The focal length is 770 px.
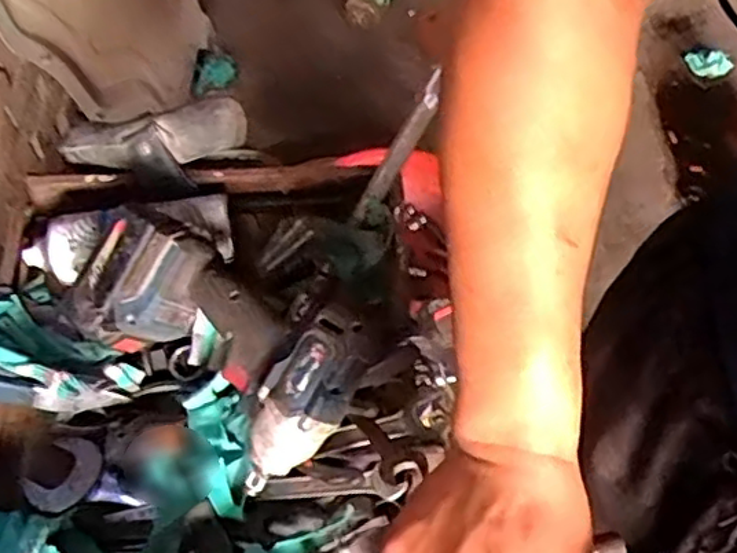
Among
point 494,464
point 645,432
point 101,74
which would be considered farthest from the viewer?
point 101,74

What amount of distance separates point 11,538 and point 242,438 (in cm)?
17.2

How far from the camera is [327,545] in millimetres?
580

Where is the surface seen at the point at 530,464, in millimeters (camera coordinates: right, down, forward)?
(79, 92, 376)

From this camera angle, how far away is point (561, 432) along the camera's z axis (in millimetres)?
378

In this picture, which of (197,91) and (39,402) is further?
(197,91)

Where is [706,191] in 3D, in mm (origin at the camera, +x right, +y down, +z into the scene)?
(772, -194, 1737)

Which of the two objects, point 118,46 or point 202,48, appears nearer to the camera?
point 118,46

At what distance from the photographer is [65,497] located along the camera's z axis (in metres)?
0.622

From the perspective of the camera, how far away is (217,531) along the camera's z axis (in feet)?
1.906

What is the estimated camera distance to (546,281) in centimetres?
36.8

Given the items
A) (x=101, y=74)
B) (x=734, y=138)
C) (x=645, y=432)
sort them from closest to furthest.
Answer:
(x=645, y=432) → (x=101, y=74) → (x=734, y=138)

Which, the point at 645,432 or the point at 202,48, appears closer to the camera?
the point at 645,432

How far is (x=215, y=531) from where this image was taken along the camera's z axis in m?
0.580

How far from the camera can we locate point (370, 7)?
6.281ft

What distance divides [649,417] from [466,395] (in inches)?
9.71

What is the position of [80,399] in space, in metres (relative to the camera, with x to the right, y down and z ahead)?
(-0.229, 0.098, 0.620)

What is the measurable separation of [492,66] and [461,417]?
175mm

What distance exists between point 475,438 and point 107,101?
126.8cm

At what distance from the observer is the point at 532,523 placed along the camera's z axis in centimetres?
36.3

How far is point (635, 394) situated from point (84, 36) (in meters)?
1.239

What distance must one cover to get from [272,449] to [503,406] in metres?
0.218

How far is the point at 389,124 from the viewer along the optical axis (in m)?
2.020
